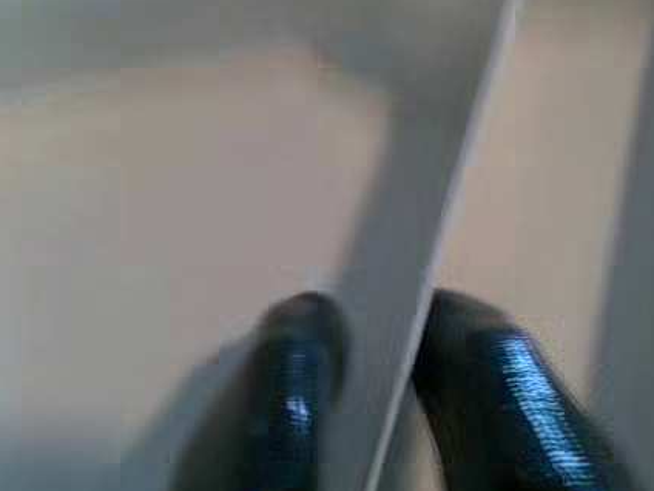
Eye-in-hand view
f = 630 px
point x=619, y=164 distance from viewpoint: 5.1 in
point x=142, y=380–point x=619, y=164 distance: 4.2 in
point x=64, y=453 to point x=253, y=115 straight line: 3.5 in
camera range to point x=142, y=380: 4.9 in
point x=650, y=351 distance to camera: 4.3 in
point x=71, y=451 → point x=628, y=277 length: 4.3 in
camera range to point x=628, y=277: 4.6 in
point x=64, y=453 depth estimate: 4.7 in
